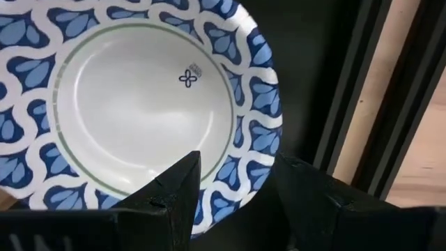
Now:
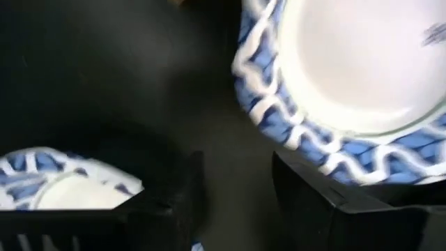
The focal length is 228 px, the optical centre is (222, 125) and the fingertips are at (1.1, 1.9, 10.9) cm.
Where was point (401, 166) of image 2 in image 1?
[220, 202]
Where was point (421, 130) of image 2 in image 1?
[228, 157]
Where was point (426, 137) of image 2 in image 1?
[231, 163]
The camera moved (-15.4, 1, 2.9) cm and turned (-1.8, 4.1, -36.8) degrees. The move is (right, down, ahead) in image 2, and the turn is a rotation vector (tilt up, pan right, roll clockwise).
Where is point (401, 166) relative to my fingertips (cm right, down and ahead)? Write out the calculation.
In image 1: (220, 202)
Lens distortion: small
Without the rotation = (220, 202) rotated by (1.8, -4.1, 36.8) degrees = (161, 174)
Shift in x = 161 − 401 = -240 px
Pixels from centre = 161 − 222 = -61 px
Depth = (focal length × move right − pixels from centre × move ahead) ÷ shift = (228 × (-15.4) − (-61) × 2.9) ÷ (-240) = (-3511.2 − (-176.9)) ÷ (-240) = -3334.3 ÷ (-240) = 13.9 cm
Right of the camera = (x − centre x) × depth ÷ focal length = (401 − 222) × 13.9 ÷ 228 = 10.9 cm
Down from the camera = (y − centre y) × depth ÷ focal length = (166 − 125) × 13.9 ÷ 228 = 2.5 cm
Offset = (right, down, depth) − fingertips = (10.9, 2.5, 13.9) − (1.1, 1.9, 10.9) = (9.8, 0.6, 3.0) cm
If I closed now, would that point be between the fingertips? no
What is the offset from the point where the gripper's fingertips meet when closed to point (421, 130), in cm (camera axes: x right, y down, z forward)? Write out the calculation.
In image 1: (228, 157)
Lens distortion: small
Without the rotation = (228, 157) rotated by (1.8, -4.1, 36.8) degrees = (195, 142)
Shift in x = 195 − 421 = -226 px
Pixels from centre = 195 − 222 = -27 px
Depth = (focal length × move right − pixels from centre × move ahead) ÷ shift = (228 × (-15.4) − (-27) × 2.9) ÷ (-226) = (-3511.2 − (-78.3)) ÷ (-226) = -3432.9 ÷ (-226) = 15.2 cm
Right of the camera ≈ 13.5 cm
Down from the camera ≈ 0.3 cm
Offset = (right, down, depth) − fingertips = (13.5, 0.3, 15.2) − (1.1, 1.9, 10.9) = (12.4, -1.6, 4.3) cm
If I closed now, would that point be between the fingertips? no
